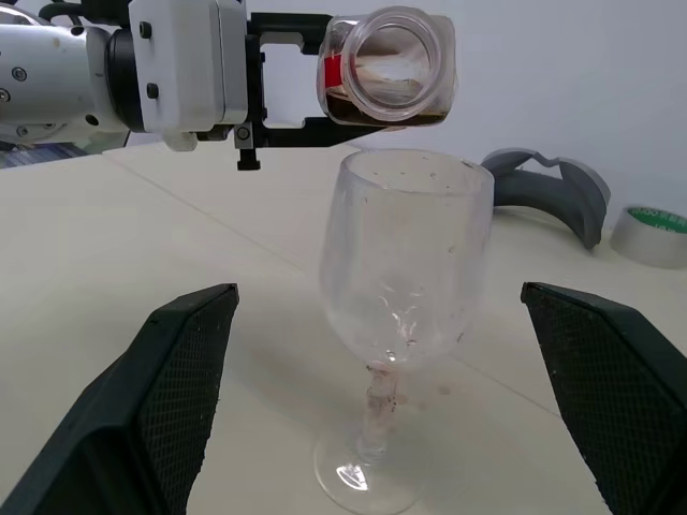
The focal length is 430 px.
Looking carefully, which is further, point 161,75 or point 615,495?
point 161,75

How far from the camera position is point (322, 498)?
22.2 centimetres

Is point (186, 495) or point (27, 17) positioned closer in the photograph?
point (186, 495)

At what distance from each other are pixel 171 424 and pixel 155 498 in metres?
0.010

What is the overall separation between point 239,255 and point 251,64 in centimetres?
27.8

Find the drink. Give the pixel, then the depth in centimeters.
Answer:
(375, 111), 15.5 centimeters

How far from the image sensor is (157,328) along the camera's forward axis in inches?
2.84

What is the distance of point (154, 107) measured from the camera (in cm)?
16.5

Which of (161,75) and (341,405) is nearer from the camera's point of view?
(161,75)

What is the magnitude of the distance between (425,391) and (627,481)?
0.233m

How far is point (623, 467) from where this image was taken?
0.222 feet

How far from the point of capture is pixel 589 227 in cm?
50.5

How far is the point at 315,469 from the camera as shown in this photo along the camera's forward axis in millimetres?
236

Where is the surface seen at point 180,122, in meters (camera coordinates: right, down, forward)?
(-0.060, -0.053, 0.163)

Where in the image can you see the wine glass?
[399,278]

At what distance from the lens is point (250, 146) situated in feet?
0.636

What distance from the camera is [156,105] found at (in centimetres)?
16.4

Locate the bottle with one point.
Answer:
(389, 67)

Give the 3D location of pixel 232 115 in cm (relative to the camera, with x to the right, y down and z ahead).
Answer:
(-4.2, -6.0, 17.4)
